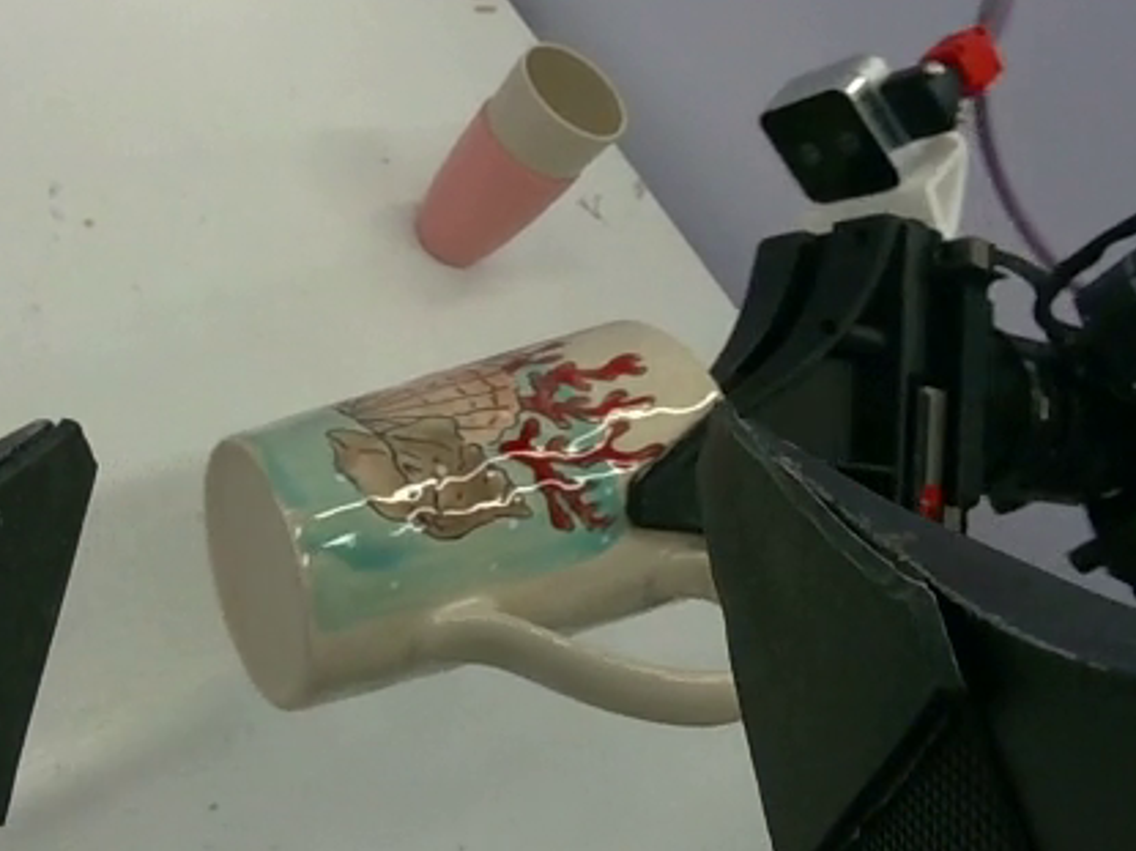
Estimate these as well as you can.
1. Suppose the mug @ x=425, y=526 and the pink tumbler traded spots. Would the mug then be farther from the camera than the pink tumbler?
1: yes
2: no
1
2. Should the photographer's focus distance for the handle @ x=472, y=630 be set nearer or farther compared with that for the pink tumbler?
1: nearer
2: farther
1
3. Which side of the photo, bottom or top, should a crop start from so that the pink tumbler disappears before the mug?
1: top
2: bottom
1
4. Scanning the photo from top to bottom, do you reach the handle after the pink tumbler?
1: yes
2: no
1
